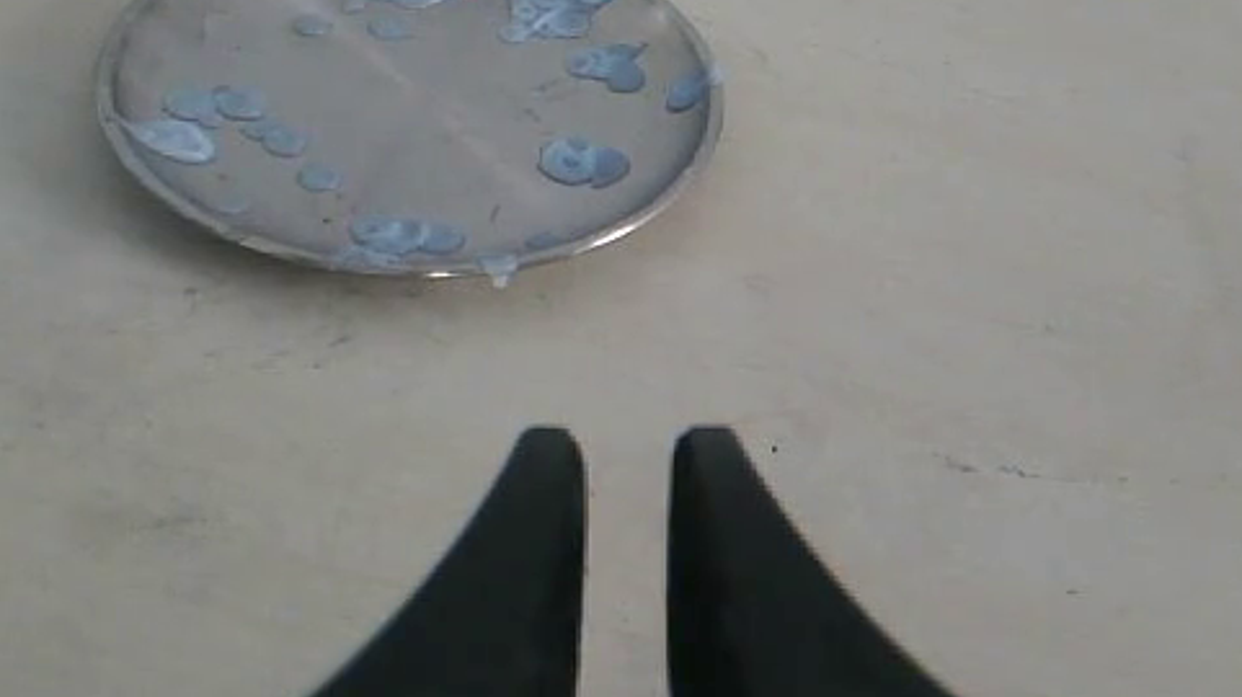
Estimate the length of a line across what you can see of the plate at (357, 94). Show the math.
Actual span: about 20.0 cm
Opposite edges: (100, 72), (721, 118)
Apparent span = sqrt((721 - 100)^2 + (118 - 72)^2) = 623 px
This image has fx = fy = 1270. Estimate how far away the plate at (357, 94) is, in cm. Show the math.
Distance from the camera = focal length * actual span / apparent span = 1270 * 20.0 / 623 = 40.8 cm
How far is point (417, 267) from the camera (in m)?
0.357
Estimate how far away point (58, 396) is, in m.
0.322
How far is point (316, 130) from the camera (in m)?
0.419
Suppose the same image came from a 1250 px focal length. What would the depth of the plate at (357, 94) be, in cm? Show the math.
Distance from the camera = focal length * actual span / apparent span = 1250 * 20.0 / 623 = 40.1 cm
